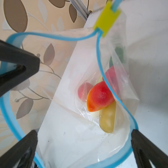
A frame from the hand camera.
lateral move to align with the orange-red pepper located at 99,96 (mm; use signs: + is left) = -35
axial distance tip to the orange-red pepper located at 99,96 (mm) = 107
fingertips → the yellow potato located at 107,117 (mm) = 131
